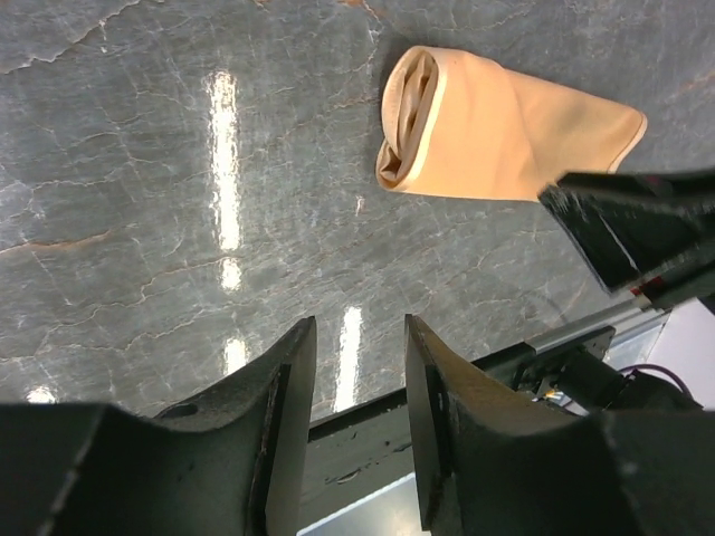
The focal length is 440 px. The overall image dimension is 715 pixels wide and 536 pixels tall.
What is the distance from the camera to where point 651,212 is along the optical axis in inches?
9.66

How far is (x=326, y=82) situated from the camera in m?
0.232

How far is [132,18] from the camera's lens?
17.6 cm

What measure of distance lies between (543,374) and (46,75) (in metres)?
0.549

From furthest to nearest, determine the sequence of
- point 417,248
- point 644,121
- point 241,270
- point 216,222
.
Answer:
point 644,121, point 417,248, point 241,270, point 216,222

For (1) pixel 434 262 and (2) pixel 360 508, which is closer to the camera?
(1) pixel 434 262

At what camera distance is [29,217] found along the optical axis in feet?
0.616

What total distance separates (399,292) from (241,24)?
0.209m

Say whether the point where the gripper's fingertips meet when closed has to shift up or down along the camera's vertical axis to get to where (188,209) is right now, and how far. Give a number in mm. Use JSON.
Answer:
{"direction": "up", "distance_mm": 50}

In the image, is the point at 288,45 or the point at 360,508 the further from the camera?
the point at 360,508

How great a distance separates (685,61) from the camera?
0.409 meters

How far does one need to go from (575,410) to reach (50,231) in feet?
2.165

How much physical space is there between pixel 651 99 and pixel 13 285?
0.507 m

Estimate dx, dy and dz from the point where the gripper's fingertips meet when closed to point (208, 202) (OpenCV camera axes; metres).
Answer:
(-0.079, -0.054, 0.078)

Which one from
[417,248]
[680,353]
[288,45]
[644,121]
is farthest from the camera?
[680,353]

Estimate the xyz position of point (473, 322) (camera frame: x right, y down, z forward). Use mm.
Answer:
(104, 50, 417)

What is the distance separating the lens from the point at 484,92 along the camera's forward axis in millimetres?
261

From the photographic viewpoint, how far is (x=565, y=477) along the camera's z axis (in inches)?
1.48

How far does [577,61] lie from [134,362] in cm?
36.9

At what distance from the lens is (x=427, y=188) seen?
0.276 m

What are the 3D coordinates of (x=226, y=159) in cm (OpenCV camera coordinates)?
(-7.0, -5.6, 22.2)

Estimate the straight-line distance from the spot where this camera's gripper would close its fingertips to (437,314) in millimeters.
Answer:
240

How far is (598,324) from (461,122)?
442 mm

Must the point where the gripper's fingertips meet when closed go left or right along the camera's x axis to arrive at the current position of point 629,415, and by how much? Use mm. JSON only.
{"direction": "right", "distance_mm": 22}

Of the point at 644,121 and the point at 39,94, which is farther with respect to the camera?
the point at 644,121

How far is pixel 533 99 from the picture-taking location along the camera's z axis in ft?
0.982

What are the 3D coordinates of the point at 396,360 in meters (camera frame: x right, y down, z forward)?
(0.028, 0.078, 0.378)
